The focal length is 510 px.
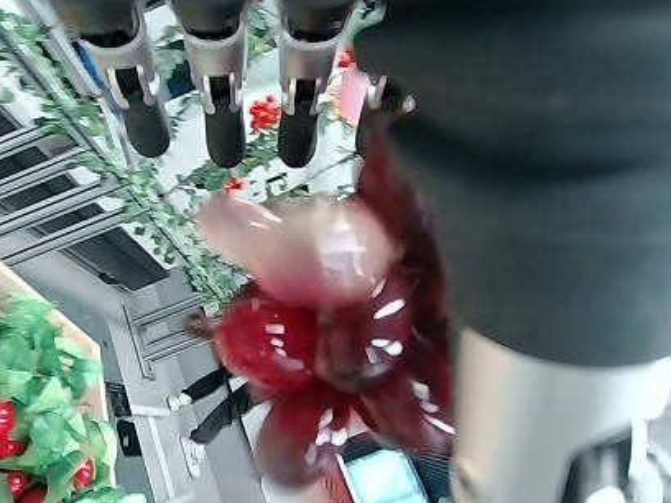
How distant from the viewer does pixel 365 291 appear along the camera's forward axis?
0.385 feet

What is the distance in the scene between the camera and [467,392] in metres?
0.088

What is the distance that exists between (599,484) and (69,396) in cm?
58.2

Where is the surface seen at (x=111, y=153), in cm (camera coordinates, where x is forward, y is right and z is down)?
(129.0, -57.0, -24.8)

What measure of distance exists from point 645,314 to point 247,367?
8.2 centimetres

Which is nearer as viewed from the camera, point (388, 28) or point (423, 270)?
point (388, 28)

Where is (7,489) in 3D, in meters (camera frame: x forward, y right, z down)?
(0.444, -0.316, 0.229)

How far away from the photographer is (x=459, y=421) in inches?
3.69

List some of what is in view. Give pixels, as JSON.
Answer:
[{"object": "bottom grapes", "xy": [310, 319]}]

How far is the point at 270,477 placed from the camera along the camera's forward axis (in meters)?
0.122

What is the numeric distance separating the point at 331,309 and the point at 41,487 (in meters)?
0.523

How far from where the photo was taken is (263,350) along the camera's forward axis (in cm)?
12.0

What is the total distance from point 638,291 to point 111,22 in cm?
10.9

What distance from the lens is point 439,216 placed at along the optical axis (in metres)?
0.072

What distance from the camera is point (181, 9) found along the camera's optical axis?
0.391 feet

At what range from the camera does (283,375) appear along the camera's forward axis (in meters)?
0.122

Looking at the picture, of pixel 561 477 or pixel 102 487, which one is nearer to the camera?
pixel 561 477

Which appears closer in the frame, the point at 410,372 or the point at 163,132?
the point at 410,372
